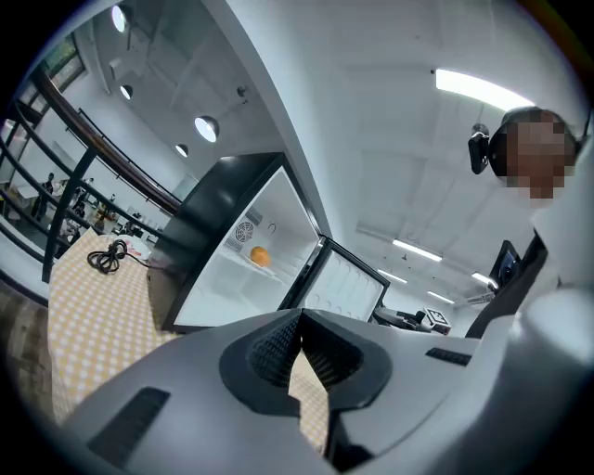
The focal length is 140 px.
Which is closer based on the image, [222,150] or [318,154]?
[318,154]

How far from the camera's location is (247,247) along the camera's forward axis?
1.886ft

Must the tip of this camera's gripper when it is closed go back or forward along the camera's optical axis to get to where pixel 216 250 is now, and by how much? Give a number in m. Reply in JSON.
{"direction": "forward", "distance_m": 0.142}

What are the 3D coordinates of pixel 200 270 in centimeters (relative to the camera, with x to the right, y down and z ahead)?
(-19.1, 6.1, 23.7)

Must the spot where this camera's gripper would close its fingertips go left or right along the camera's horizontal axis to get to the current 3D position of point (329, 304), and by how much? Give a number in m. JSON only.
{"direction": "right", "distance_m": 0.118}

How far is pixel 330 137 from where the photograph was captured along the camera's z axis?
1706 mm

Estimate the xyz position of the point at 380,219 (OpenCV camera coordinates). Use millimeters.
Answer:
(2351, -581, 3739)

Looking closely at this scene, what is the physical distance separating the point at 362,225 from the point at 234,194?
4.706 meters

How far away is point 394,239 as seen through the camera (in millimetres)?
2945

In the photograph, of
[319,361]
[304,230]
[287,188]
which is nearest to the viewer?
[319,361]

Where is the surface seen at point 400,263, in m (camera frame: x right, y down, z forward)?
(3.929, 0.959, 4.726)

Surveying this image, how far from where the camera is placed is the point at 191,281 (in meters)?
0.228

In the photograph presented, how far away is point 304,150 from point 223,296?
155.1cm

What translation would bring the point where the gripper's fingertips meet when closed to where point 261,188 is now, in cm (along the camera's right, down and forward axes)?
(-8.9, -16.2, 17.5)

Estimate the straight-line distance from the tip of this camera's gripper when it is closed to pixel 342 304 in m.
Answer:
0.546

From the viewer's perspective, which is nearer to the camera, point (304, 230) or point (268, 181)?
point (268, 181)

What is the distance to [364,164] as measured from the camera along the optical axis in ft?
8.730

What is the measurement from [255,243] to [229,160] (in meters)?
0.352

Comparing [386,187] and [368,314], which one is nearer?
[368,314]

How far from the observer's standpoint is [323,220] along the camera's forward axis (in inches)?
100.39

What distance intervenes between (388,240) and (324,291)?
14.615 ft

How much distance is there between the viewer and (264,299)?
571 mm

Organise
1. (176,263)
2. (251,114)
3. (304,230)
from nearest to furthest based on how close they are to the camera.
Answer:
(176,263)
(304,230)
(251,114)

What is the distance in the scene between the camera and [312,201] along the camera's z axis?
86.61 inches

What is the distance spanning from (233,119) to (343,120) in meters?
2.378

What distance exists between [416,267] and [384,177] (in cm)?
382.6

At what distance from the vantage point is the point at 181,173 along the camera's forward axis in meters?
3.851
